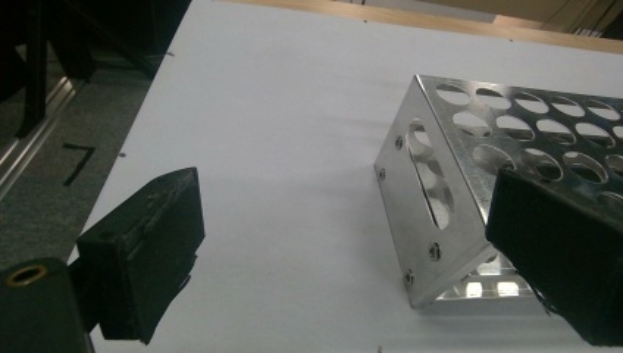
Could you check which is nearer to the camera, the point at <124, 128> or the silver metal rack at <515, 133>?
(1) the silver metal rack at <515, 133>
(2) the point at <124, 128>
1
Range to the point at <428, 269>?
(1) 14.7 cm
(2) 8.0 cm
1
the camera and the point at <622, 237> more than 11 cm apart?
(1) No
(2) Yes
1
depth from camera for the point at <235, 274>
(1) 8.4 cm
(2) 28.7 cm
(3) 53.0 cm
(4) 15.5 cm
4
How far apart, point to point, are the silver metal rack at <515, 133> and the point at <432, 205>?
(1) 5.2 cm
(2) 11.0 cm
1
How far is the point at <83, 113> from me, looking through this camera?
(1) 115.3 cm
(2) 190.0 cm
1
